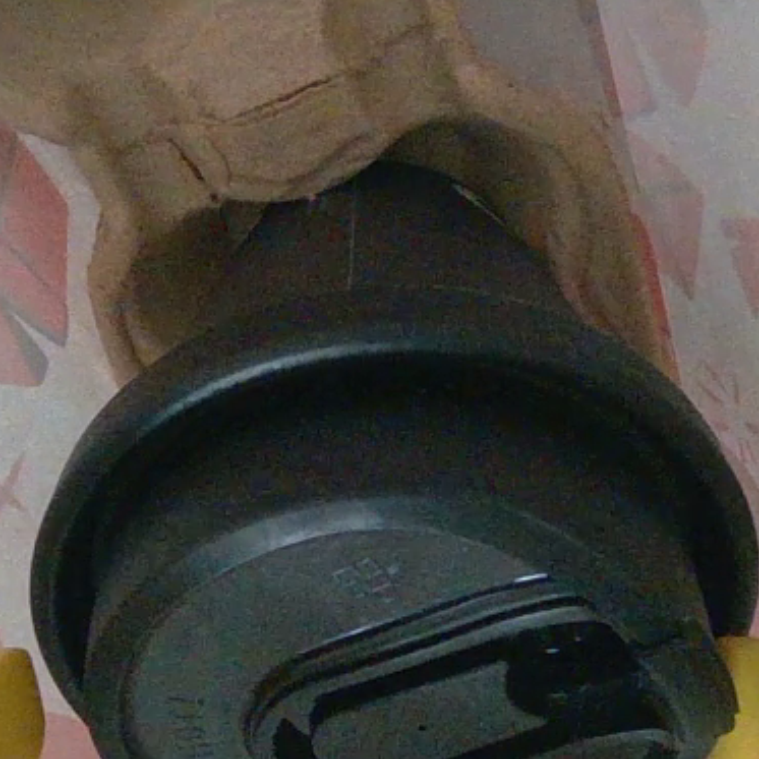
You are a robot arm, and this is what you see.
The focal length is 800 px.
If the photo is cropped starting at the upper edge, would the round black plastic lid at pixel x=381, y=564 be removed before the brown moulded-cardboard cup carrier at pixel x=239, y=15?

no

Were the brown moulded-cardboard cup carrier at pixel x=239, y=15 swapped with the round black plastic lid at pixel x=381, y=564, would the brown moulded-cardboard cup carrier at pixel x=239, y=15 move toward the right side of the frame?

yes

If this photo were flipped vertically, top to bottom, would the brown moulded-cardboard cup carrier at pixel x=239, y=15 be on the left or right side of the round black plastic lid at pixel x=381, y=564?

left

